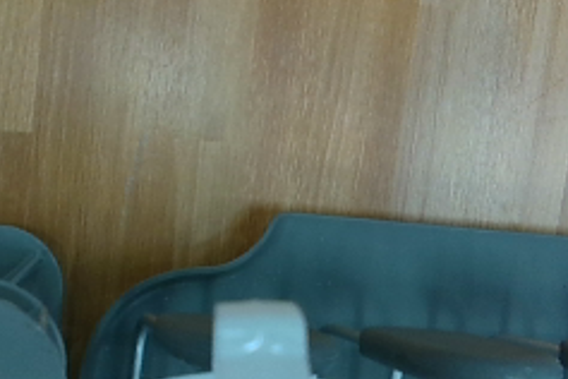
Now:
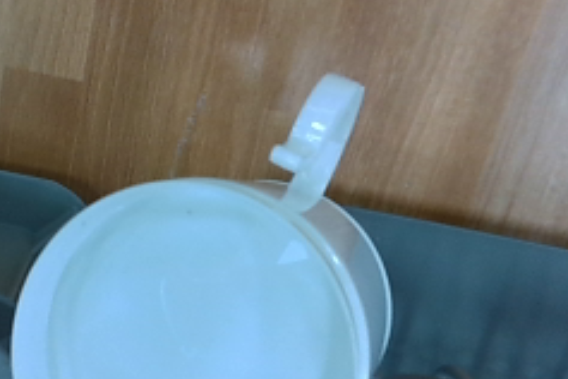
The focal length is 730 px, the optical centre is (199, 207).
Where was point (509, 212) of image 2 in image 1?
[424, 210]
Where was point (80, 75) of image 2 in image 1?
[29, 127]
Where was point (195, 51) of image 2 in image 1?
[133, 95]
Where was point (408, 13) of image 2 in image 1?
[310, 45]
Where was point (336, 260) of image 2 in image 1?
moved
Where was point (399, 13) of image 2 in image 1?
[302, 46]
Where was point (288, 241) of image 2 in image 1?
moved
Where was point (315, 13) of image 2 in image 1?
[233, 52]
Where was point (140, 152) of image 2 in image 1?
[91, 194]
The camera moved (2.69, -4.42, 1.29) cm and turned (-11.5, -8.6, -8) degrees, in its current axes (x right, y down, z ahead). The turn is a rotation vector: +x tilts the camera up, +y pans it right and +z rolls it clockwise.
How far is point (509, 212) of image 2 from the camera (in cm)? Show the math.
Match in image 1: (424, 210)
Lens distortion: small
With the camera's turn undone = (424, 210) rotated by (11.5, 8.6, 8) degrees = (563, 100)
Disparity in y = 100 - 212 = -112 px
Pixels from centre = 100 - 207 = -107 px
Depth = (focal length * move down - pixels from centre * move ahead) / disparity = (730 * (-4.42) - (-107) * 1.29) / (-112) = (-3226.6 - (-138.03)) / (-112) = -3088.57 / (-112) = 27.6 cm
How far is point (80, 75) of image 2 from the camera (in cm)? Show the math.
Match in image 1: (29, 127)
Lens distortion: small
With the camera's turn undone = (29, 127) rotated by (11.5, 8.6, 8) degrees = (160, -39)
Disparity in y = -39 - 75 = -114 px
Pixels from centre = -39 - 207 = -246 px
Depth = (focal length * move down - pixels from centre * move ahead) / disparity = (730 * (-4.42) - (-246) * 1.29) / (-114) = (-3226.6 - (-317.34)) / (-114) = -2909.26 / (-114) = 25.5 cm
